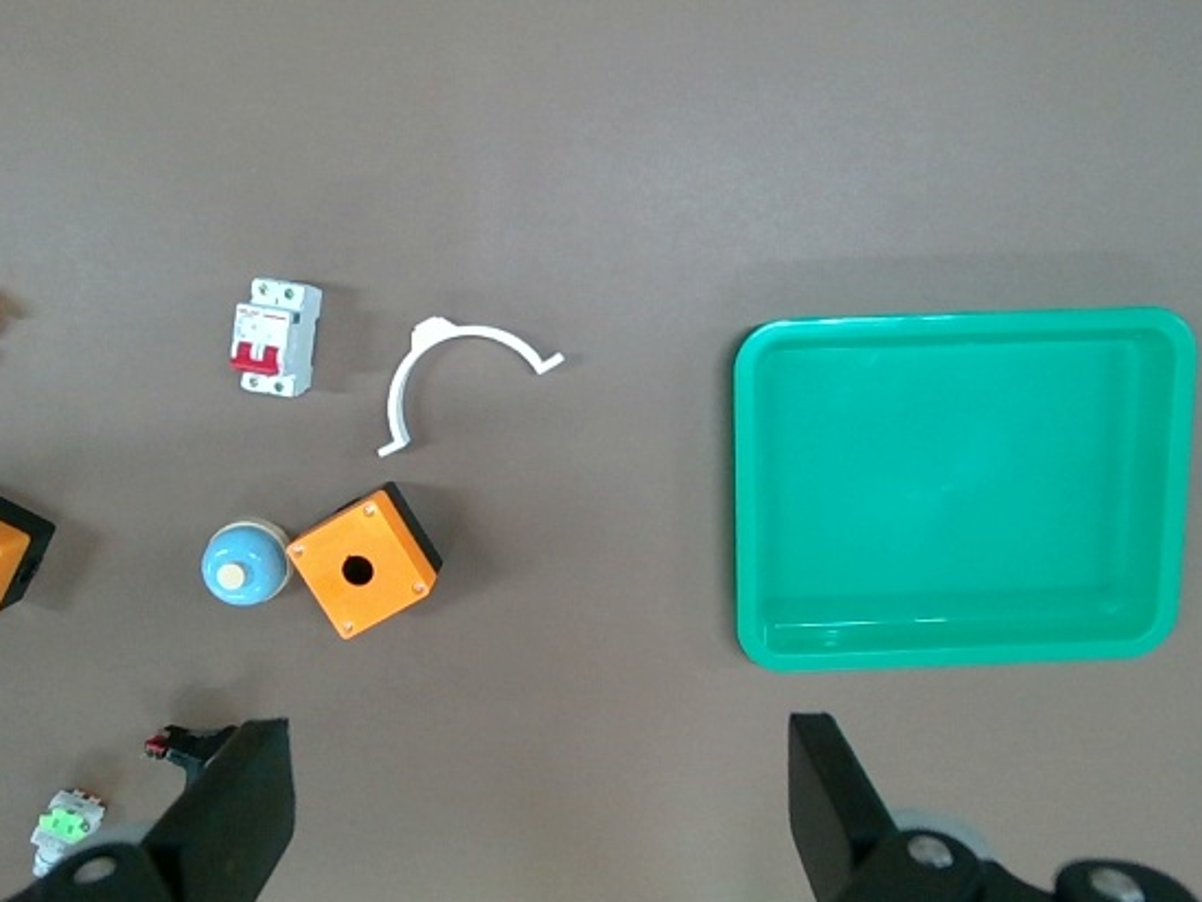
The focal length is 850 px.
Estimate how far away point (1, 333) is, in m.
0.623
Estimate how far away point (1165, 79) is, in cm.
59.9
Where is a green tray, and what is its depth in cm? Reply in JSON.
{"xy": [964, 484], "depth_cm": 64.3}
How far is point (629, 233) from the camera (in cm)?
61.4
